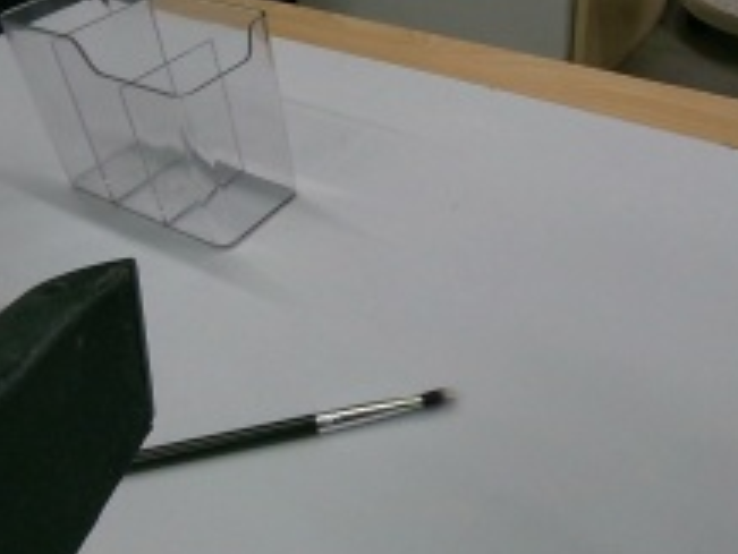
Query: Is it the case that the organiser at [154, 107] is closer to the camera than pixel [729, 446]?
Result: no
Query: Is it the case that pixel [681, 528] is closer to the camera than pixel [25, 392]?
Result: no
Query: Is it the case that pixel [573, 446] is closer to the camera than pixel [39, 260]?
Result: yes
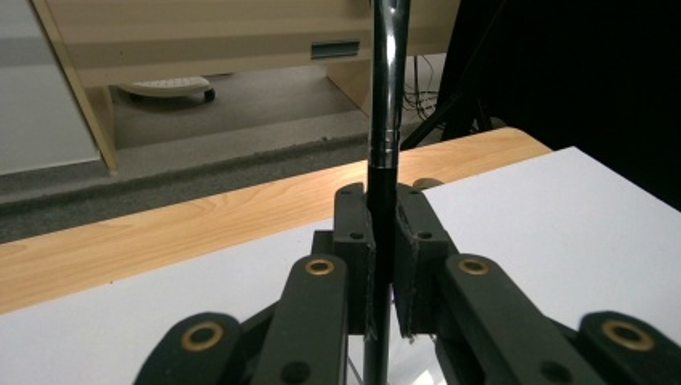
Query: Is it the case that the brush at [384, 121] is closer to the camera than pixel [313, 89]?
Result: yes
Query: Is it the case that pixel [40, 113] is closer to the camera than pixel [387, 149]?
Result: no
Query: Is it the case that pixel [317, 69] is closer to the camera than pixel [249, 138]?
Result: no
